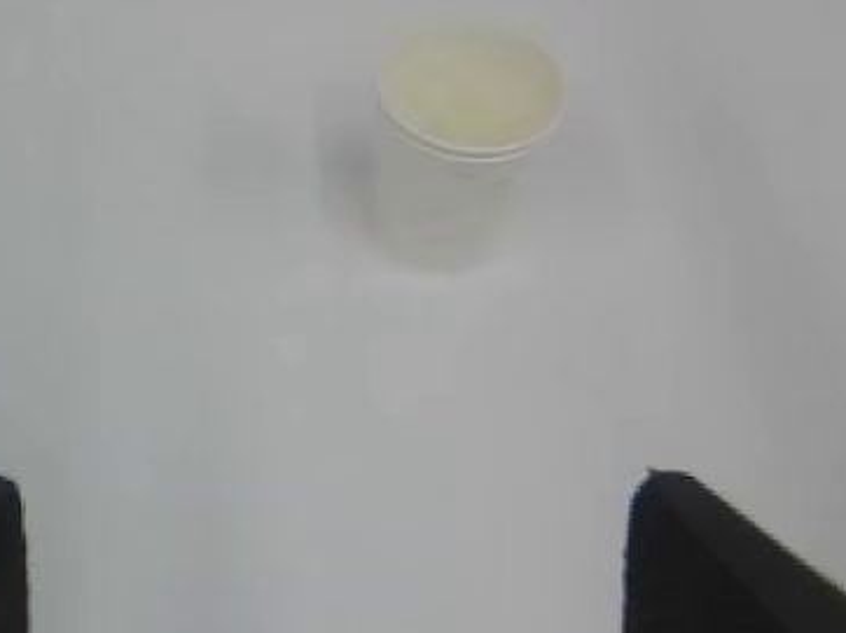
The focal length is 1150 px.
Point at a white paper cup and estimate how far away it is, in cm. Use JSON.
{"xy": [470, 96], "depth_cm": 46.2}
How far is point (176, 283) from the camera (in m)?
0.468
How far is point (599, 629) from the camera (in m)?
0.387
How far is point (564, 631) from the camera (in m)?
0.386
